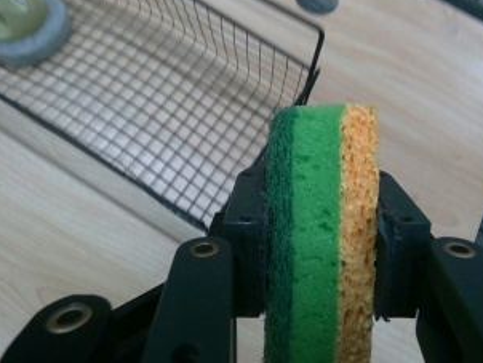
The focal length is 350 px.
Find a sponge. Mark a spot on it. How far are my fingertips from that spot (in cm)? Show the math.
Where the fingertips would meet: pixel (310, 191), depth ≈ 11.2 cm
Sponge: pixel (322, 165), depth ≈ 8.1 cm
Forward = object depth - fingertip depth = 8.1 - 11.2 = -3.1 cm
Right of the fingertips ≈ 0.0 cm
Down from the fingertips ≈ -0.8 cm
Straight-line distance = √(forward² + right² + down²) = √((-3.1)² + 0.0² + (-0.8)²) = 3.2 cm
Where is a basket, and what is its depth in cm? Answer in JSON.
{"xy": [163, 85], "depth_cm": 32.5}
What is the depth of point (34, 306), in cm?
25.5
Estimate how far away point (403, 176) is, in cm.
32.6
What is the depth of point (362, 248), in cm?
7.9
